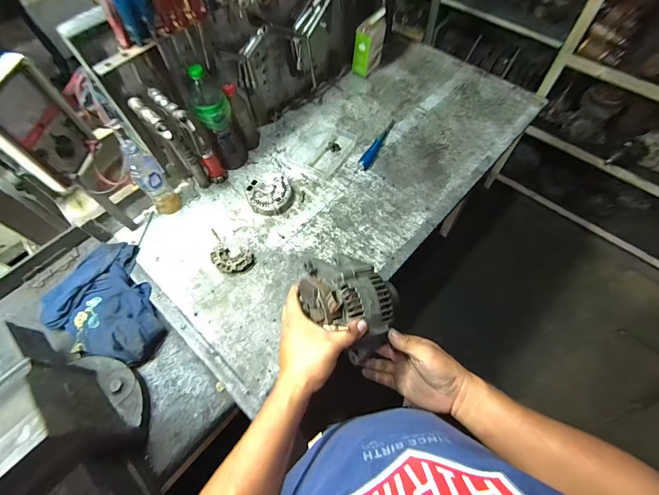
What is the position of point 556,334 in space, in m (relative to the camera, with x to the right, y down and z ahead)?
(1.143, 0.437, 1.653)

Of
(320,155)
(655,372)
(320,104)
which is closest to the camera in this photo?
(320,155)

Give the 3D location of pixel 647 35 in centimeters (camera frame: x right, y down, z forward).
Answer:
(110.2, -73.6, 113.6)

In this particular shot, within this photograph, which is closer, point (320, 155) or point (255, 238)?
point (255, 238)

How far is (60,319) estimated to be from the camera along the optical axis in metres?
0.719

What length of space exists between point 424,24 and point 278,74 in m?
1.303

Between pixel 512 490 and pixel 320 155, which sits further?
pixel 320 155

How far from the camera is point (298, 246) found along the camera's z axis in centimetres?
78.4

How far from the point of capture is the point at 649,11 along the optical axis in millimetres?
1098

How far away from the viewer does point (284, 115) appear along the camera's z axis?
3.256 ft

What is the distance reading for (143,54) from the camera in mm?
602

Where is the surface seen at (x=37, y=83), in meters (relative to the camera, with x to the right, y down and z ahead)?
(-0.456, -0.256, 0.512)

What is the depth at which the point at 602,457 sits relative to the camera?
36.6 cm

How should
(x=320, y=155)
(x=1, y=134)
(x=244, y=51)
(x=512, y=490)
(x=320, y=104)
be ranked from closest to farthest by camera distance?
(x=512, y=490) < (x=1, y=134) < (x=244, y=51) < (x=320, y=155) < (x=320, y=104)

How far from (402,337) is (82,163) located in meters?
0.647

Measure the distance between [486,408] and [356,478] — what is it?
22.1 cm

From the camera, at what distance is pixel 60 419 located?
1.462 ft

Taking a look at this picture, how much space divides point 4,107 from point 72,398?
459mm

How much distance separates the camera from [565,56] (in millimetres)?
1261

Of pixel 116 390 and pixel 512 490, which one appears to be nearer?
pixel 512 490

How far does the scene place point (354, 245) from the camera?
777 millimetres

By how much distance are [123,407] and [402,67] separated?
117.2cm

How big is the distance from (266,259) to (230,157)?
0.994 feet
